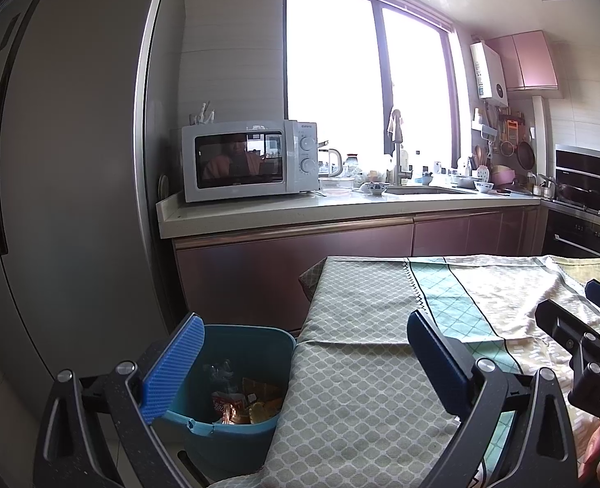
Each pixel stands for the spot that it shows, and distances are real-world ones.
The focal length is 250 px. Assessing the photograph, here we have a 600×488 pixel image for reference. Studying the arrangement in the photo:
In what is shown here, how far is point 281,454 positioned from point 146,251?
0.47 metres

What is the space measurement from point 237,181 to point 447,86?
6.109 ft

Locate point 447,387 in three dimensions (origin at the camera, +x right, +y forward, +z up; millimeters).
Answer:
(51, 66, -50)

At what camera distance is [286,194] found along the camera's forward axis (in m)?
0.89

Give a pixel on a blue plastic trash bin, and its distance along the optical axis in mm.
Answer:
(237,392), 361 mm

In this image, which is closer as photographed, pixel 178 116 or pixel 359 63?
pixel 178 116

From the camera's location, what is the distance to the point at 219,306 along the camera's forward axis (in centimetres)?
64.7

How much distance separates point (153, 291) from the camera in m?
0.49

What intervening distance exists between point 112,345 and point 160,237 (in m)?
0.32

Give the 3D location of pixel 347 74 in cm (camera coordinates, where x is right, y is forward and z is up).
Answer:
(27.5, 123.5, 100.2)

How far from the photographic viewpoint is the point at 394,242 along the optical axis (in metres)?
0.77

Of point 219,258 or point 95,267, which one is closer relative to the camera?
point 95,267

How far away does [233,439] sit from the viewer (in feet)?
0.64

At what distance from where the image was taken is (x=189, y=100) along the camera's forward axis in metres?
0.93

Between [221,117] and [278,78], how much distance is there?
33.8cm

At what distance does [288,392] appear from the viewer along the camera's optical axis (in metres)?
0.20

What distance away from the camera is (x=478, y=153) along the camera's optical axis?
4.914ft

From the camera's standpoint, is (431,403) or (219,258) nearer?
(431,403)
